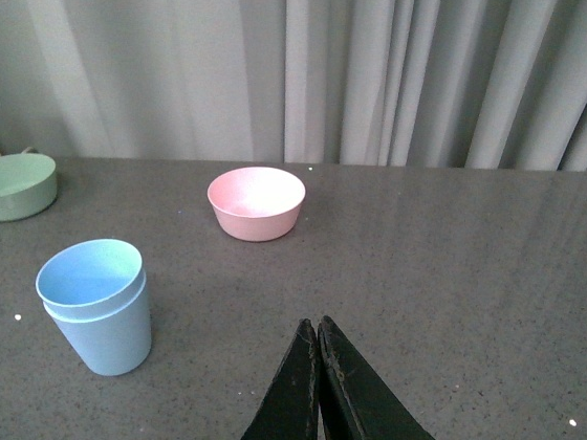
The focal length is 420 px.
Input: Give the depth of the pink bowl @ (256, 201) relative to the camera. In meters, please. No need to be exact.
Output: Somewhere near 0.57 m.
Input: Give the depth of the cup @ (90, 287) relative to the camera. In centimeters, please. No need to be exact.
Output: I'd estimate 35 cm.
